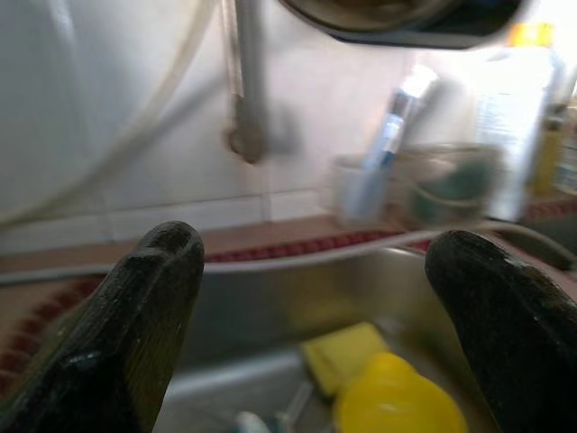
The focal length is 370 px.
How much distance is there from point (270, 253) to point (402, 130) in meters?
0.193

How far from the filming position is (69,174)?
37.7cm

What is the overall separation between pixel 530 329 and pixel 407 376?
0.332 meters

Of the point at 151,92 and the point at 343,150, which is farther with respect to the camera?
the point at 343,150

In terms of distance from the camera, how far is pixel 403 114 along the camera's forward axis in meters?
0.372

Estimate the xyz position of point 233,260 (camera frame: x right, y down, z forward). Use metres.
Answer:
(-0.062, 0.047, 0.384)

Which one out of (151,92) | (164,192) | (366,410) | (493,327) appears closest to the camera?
(493,327)

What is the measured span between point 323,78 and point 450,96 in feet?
0.598

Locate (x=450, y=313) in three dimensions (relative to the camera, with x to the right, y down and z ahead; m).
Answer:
(0.040, 0.025, 0.092)

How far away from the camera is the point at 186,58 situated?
369 mm

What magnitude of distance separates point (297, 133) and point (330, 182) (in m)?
0.072

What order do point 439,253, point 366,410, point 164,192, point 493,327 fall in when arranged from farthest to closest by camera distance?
point 164,192 > point 366,410 > point 439,253 > point 493,327

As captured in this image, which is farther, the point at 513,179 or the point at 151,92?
the point at 513,179

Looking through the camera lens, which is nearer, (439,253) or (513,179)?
(439,253)

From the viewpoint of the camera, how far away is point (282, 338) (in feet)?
1.398

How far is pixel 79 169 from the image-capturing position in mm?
378

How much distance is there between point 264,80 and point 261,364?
322 mm

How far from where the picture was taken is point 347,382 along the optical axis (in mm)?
388

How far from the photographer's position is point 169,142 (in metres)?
0.396

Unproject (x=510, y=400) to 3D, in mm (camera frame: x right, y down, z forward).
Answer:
(42, 35, 69)

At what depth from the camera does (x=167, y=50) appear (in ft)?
1.190

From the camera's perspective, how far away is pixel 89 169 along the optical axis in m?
0.381

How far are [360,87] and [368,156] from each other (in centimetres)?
8.9
